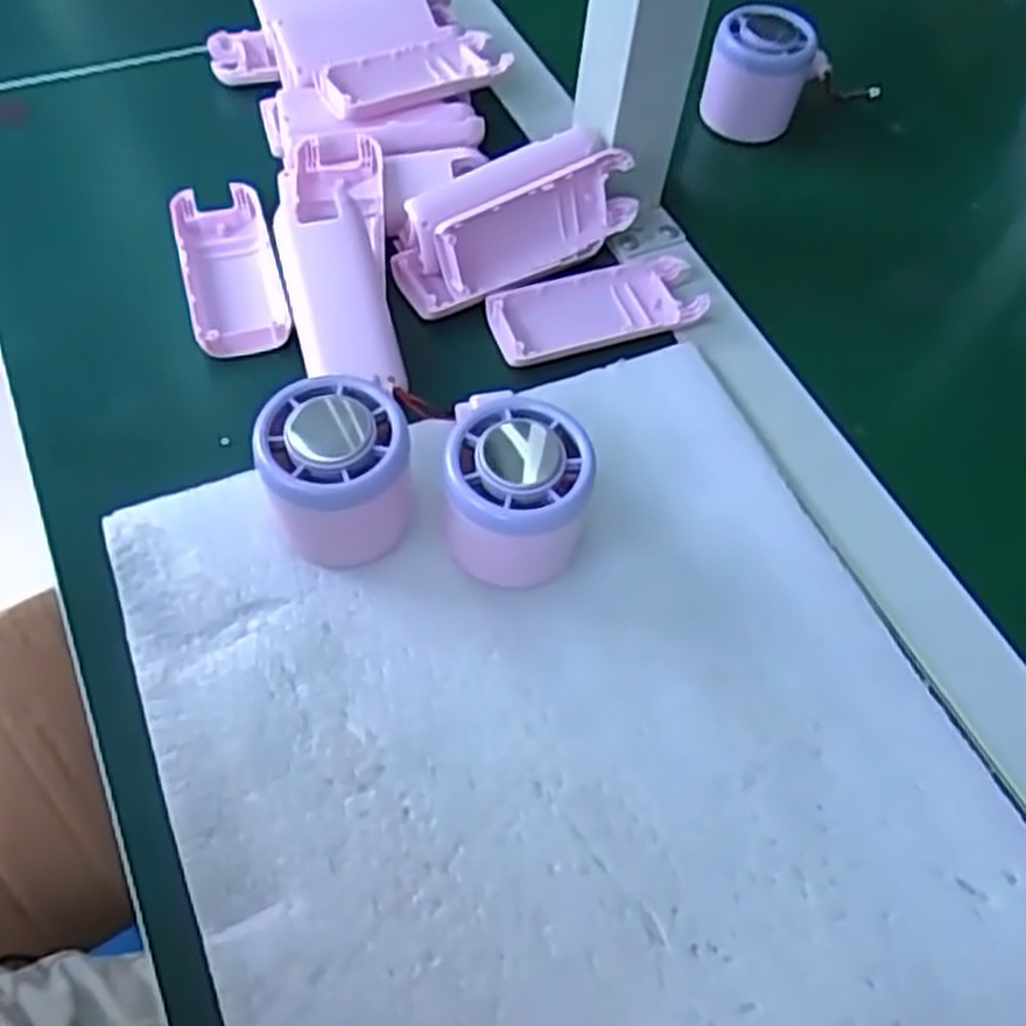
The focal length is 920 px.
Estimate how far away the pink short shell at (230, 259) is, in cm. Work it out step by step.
Edge pixels: (230, 183), (264, 352)
Real span ≈ 8.4 cm
Span in pixels = √((264 − 230)² + (352 − 183)²) = 172 px
Depth = focal length × real span / span in pixels = 920 × 8.4 / 172 = 44.9 cm
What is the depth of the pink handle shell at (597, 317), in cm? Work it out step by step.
Edge pixels: (498, 347), (708, 295)
Real span ≈ 10.6 cm
Span in pixels = √((708 − 498)² + (347 − 295)²) = 216 px
Depth = focal length × real span / span in pixels = 920 × 10.6 / 216 = 45.1 cm
